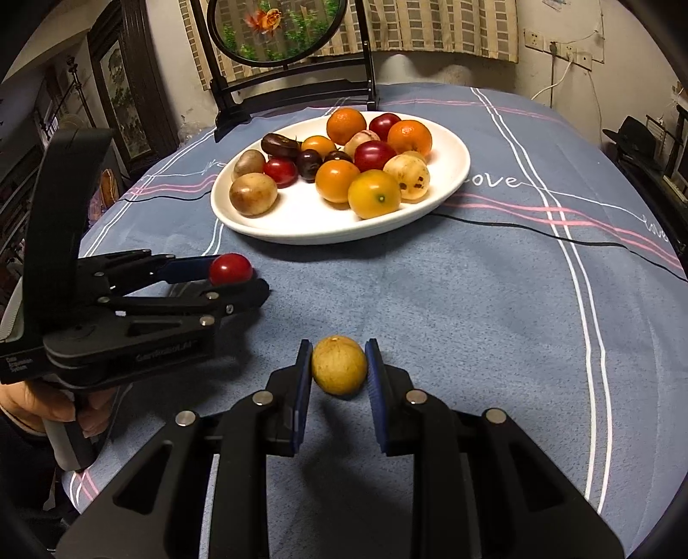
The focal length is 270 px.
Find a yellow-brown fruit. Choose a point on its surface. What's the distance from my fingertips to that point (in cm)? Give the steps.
Where the fingertips would meet: at (342, 353), depth ~ 12.9 cm
Yellow-brown fruit: at (339, 366), depth ~ 10.2 cm
Forward = object depth - fingertip depth = 10.2 - 12.9 = -2.7 cm
Right of the fingertips ~ -0.2 cm
Down from the fingertips ~ -0.3 cm
Straight-line distance = sqrt(forward**2 + right**2 + down**2) = sqrt((-2.7)**2 + (-0.2)**2 + (-0.3)**2) = 2.7 cm
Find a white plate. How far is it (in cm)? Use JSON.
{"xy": [300, 232], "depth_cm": 16.0}
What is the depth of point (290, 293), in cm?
17.5
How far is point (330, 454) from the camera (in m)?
0.11
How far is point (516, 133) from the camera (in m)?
0.27
